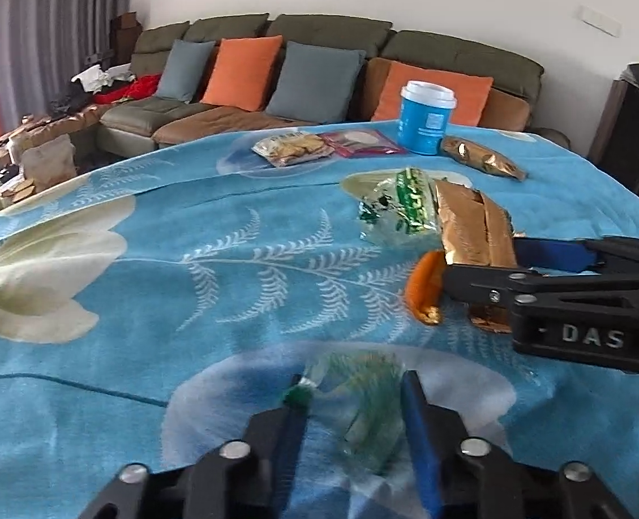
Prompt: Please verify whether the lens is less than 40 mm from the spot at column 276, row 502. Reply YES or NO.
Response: NO

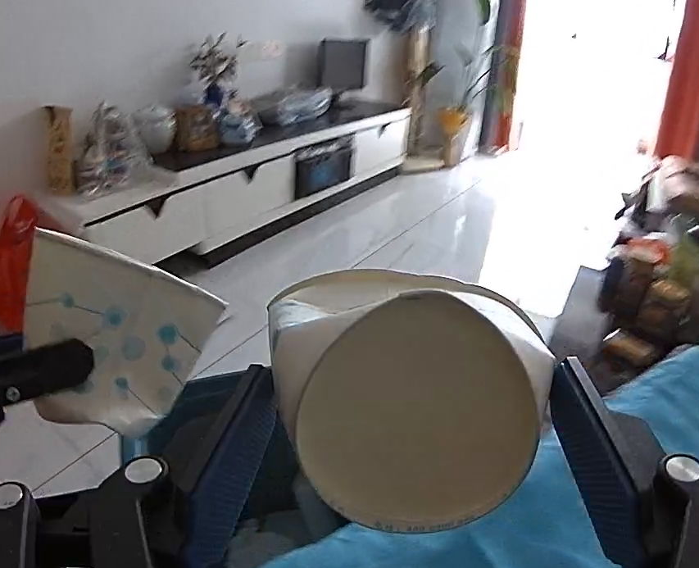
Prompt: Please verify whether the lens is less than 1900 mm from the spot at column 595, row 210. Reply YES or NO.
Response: NO

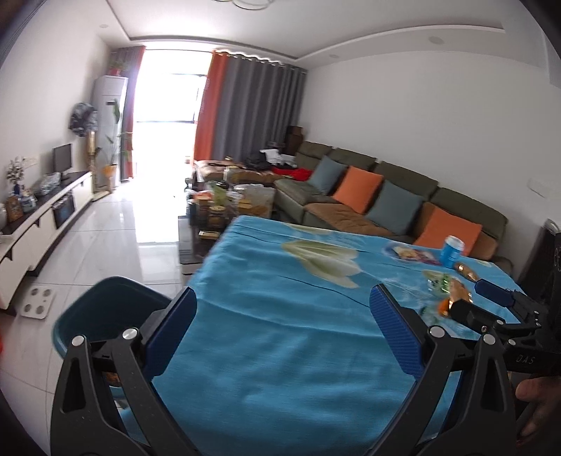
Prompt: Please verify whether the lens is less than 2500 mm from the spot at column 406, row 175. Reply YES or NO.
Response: YES

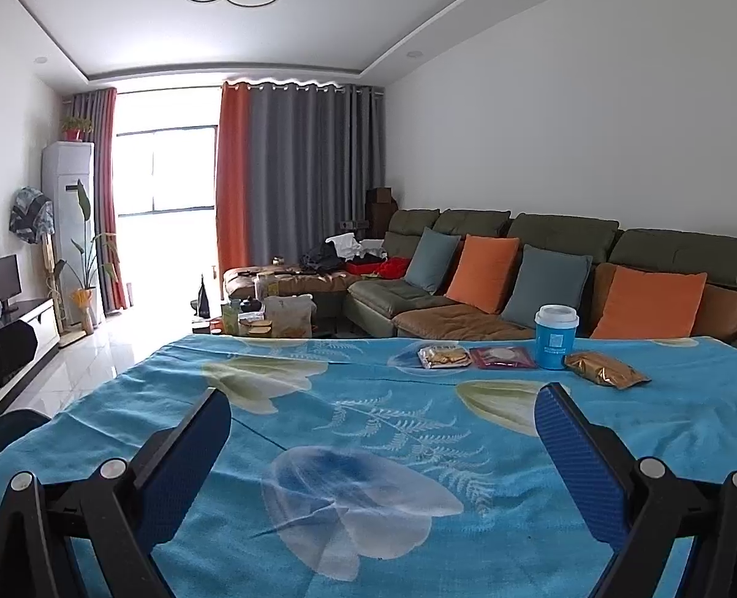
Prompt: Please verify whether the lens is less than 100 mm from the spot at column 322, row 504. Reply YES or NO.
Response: NO

